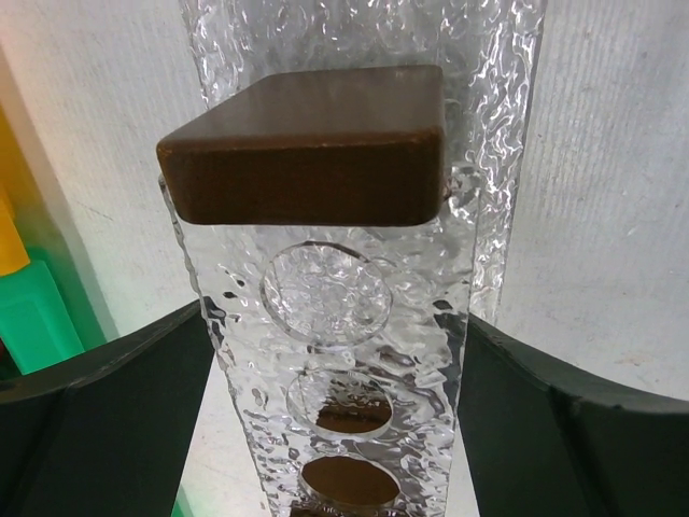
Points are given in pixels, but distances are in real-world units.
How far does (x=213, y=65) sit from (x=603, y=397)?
0.510 ft

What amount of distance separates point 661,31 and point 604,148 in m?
0.04

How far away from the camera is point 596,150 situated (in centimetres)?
14.5

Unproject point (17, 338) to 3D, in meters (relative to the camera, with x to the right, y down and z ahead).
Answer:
(-0.154, 0.036, 0.199)

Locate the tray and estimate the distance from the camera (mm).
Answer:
[484,70], 138 mm

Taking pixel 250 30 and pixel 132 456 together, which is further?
pixel 250 30

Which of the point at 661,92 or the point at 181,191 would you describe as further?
the point at 661,92

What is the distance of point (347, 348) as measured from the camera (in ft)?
0.39

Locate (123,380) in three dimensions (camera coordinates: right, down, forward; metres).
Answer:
(-0.046, 0.024, 0.087)

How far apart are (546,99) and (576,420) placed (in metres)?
0.11

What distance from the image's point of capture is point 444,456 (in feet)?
0.43

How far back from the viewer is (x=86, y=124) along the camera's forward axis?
177 millimetres

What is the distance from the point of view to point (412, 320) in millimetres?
110

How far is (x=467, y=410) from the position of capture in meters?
0.12

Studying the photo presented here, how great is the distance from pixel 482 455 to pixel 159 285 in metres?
0.18

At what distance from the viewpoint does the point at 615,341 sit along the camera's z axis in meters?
0.19

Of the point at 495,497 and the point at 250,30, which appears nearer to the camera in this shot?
the point at 495,497

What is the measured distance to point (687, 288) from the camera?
0.550 ft
